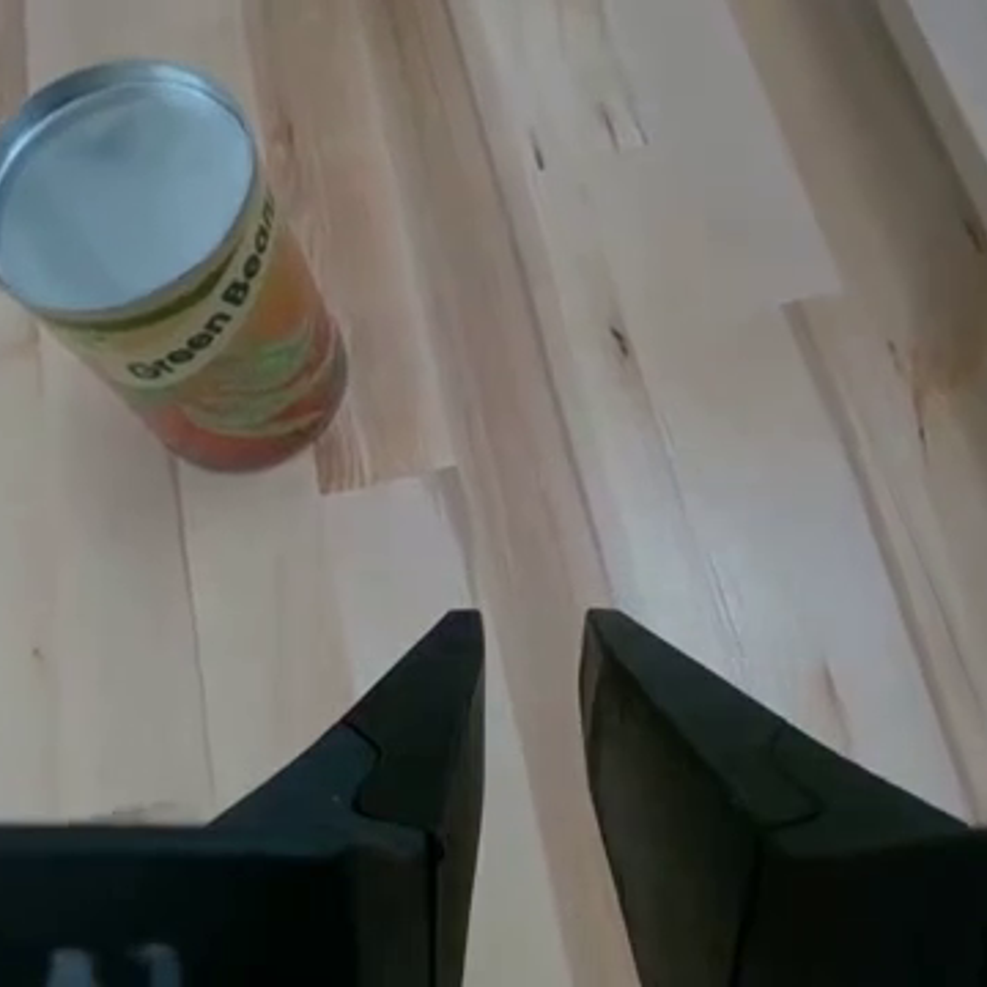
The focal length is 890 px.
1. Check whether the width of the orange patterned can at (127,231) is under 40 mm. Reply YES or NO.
NO.
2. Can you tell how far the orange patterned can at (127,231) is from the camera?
Maybe 19 cm.
